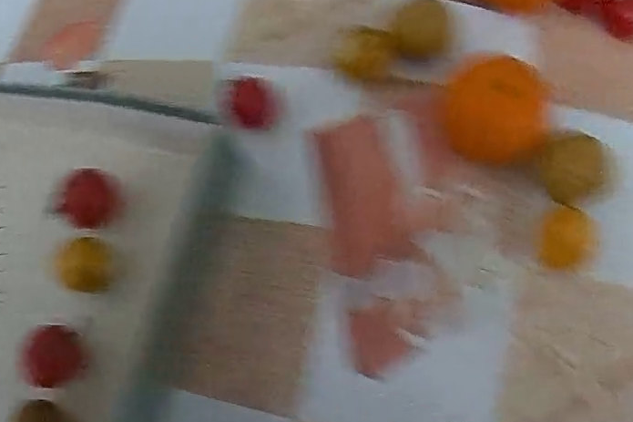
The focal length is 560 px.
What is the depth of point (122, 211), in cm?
21.0
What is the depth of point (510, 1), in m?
0.183
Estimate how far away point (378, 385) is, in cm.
17.8
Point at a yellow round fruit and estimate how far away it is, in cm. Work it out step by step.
Location: (86, 260)
Endpoints: (84, 235), (84, 292)
Span in the image = 292 - 235 = 57 px
Real span ~ 2.0 cm
Depth = focal length * real span / span in the image = 560 * 2.0 / 57 = 19.6 cm
